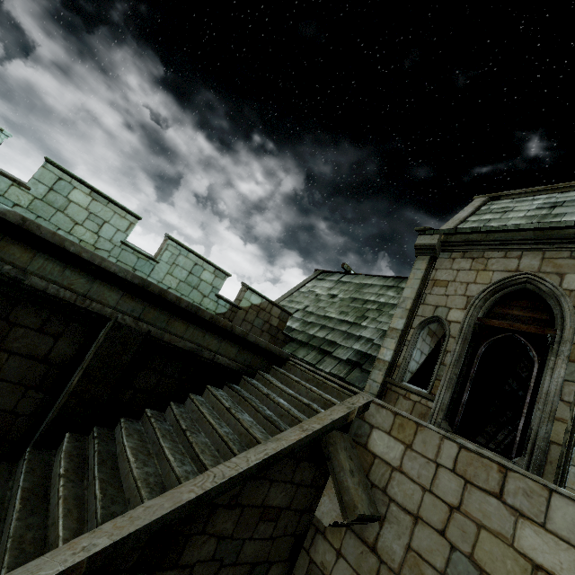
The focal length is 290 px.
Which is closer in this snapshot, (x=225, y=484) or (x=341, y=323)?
(x=225, y=484)

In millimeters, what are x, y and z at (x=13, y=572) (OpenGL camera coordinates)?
(-2359, -2451, -2471)

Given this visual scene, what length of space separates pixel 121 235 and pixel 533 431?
1011cm

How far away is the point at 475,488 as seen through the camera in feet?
11.3

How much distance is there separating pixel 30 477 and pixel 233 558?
9.27ft

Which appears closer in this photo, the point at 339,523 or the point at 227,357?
the point at 339,523

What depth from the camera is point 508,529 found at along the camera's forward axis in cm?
310

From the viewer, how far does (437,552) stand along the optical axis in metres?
3.41

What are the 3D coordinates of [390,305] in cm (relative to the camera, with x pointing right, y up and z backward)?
(411, -70, -1150)

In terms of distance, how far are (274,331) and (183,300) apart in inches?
250

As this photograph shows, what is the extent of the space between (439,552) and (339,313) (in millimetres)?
9239

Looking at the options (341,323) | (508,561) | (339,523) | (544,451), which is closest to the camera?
(508,561)

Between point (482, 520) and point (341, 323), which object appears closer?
point (482, 520)

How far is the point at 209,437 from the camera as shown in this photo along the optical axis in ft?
14.8

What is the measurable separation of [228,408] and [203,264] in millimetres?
5481

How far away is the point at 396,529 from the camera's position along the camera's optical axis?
378 centimetres

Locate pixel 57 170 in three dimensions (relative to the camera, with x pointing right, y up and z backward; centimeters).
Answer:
(-560, 286, -701)

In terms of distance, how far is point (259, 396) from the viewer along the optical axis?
557 centimetres

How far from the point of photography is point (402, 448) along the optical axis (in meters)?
4.19

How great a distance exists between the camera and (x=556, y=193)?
8773 mm

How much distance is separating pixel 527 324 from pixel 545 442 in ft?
7.30

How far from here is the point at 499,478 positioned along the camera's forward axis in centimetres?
334

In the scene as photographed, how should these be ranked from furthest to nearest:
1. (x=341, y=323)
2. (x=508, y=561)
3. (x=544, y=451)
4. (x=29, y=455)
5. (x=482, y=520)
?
(x=341, y=323) > (x=544, y=451) > (x=29, y=455) > (x=482, y=520) > (x=508, y=561)
